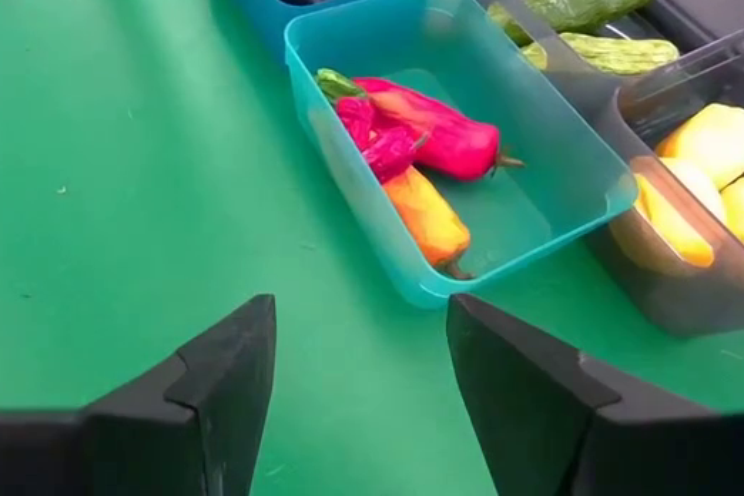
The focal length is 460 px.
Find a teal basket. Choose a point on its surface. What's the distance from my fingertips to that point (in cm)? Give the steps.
Where the fingertips would meet: at (365, 318), depth ≈ 10.9 cm
Teal basket: at (415, 34), depth ≈ 32.5 cm
Forward = object depth - fingertip depth = 32.5 - 10.9 = 21.6 cm
Right of the fingertips ≈ 5.7 cm
Down from the fingertips ≈ -16.3 cm
Total distance = √(forward² + right² + down²) = √(21.6² + 5.7² + (-16.3)²) = 27.7 cm
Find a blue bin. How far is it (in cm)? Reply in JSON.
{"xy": [270, 12], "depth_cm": 30.7}
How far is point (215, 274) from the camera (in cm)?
26.9
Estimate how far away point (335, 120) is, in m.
0.25
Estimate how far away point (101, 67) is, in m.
0.34
